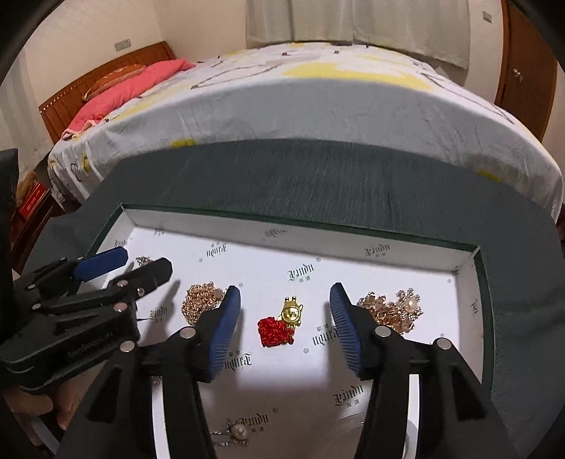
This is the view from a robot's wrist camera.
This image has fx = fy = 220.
Looking through the camera, the white-lined box lid at (x=318, y=233) is about 14.2 centimeters away.
The spot at (x=421, y=203) has a depth from the camera of 20.3 centimeters.
The estimated depth of the spot at (x=312, y=322) from the camera is 13.0 centimeters.
